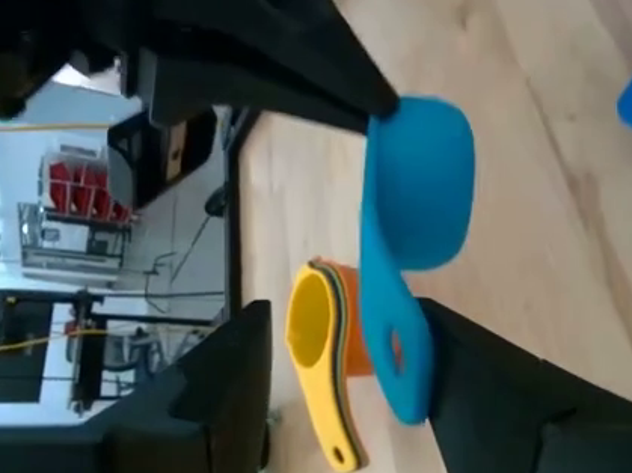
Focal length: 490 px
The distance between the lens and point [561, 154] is twenty-five centimetres.
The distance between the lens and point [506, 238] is twenty-eight centimetres.
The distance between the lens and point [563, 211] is twenty-five centimetres.
